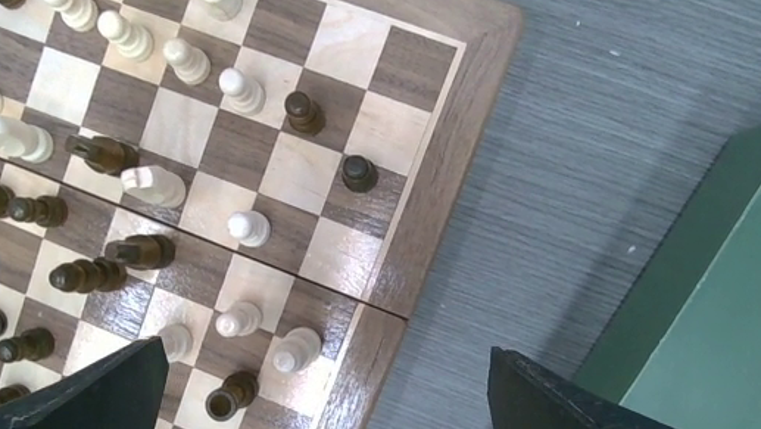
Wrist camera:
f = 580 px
hey, in this photo is the green tray located at <729, 308> on the left or right side of the cream pawn? Answer in JSON.
Answer: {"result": "right"}
Which direction on screen, down or up, brings the green tray located at <729, 308> to the cream pawn? Answer in JSON.
Answer: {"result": "up"}
Moving the gripper 20 cm ahead, are its fingertips left short of the cream pawn? Answer in JSON.
Answer: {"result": false}
